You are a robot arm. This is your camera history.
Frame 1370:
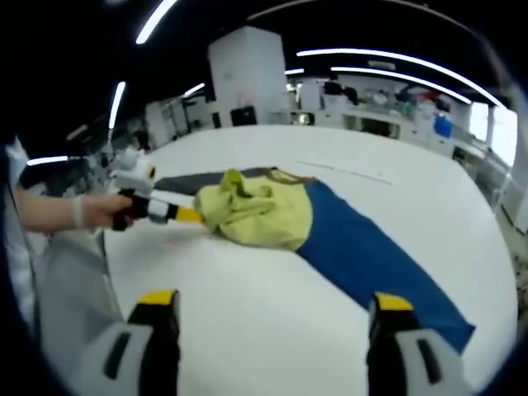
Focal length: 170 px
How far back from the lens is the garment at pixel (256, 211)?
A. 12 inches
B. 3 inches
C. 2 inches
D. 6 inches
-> A
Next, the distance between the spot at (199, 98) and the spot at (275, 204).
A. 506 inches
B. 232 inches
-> B
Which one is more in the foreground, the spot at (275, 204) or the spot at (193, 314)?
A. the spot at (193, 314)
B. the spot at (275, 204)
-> A
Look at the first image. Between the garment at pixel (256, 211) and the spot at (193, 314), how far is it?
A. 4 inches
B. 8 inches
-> B
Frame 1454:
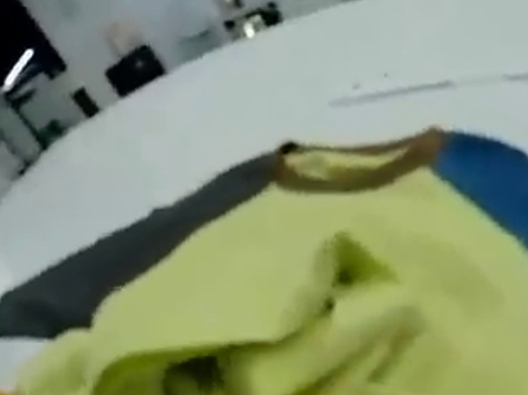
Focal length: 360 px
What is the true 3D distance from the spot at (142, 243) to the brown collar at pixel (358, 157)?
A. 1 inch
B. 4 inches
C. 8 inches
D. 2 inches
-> C
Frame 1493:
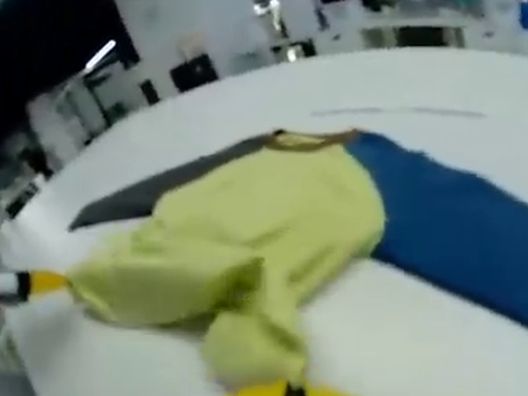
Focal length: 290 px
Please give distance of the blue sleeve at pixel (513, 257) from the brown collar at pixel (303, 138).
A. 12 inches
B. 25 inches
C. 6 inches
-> A
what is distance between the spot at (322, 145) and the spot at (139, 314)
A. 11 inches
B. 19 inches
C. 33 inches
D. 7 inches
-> A
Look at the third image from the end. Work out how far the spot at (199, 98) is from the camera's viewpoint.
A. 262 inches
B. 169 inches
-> B
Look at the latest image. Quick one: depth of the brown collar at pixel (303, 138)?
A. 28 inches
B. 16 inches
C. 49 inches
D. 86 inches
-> B
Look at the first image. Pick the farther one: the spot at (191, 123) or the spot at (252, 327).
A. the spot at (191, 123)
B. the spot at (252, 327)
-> A
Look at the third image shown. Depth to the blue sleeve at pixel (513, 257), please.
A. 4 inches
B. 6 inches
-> B
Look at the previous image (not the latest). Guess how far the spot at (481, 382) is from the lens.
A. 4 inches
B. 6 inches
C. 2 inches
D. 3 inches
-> A
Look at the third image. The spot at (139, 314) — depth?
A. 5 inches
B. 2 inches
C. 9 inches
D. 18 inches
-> C
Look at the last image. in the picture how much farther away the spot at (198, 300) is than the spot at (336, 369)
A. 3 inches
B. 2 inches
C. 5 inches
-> B
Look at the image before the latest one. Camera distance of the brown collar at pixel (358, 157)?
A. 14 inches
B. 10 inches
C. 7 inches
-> B
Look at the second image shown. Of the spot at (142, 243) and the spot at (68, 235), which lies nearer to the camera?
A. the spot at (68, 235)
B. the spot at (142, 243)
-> B
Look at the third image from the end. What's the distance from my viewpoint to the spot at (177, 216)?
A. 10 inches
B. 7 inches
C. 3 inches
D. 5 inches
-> A
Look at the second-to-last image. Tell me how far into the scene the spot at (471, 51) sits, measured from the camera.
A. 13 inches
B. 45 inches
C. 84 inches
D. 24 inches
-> A
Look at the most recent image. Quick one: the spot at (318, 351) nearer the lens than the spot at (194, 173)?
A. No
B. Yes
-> B
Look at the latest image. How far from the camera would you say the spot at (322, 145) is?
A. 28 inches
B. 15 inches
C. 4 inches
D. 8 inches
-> B
